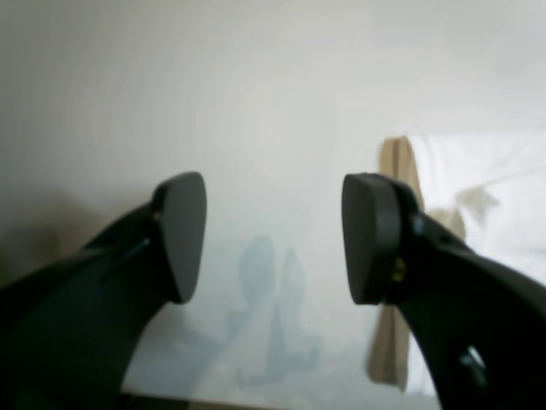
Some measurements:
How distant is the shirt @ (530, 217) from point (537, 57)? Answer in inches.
~4.4 inches
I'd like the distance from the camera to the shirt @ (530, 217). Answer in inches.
~8.1 inches
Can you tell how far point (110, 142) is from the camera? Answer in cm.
~27.5 centimeters
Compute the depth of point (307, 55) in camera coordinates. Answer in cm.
~23.9 centimeters
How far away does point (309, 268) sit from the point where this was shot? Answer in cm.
~23.4 centimeters
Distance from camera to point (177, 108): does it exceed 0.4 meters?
no
